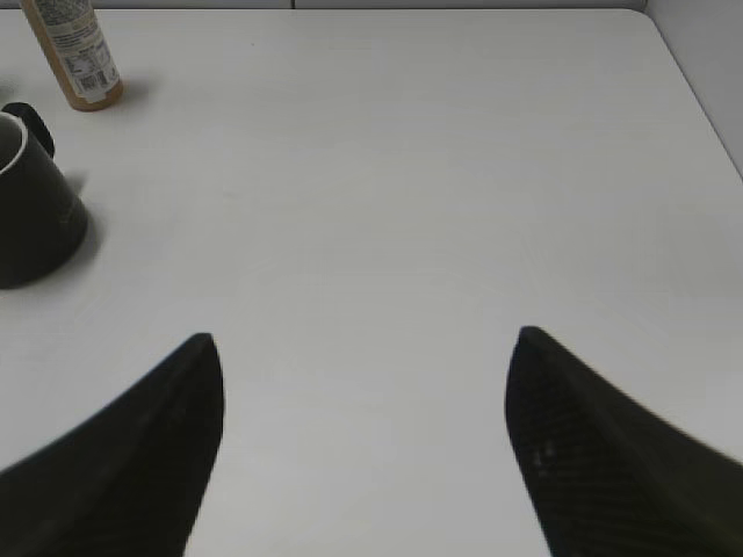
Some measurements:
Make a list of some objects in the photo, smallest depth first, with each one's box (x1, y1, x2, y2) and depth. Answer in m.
1. dark gray mug: [0, 103, 87, 288]; 0.377 m
2. brown bottle: [20, 0, 123, 111]; 0.469 m

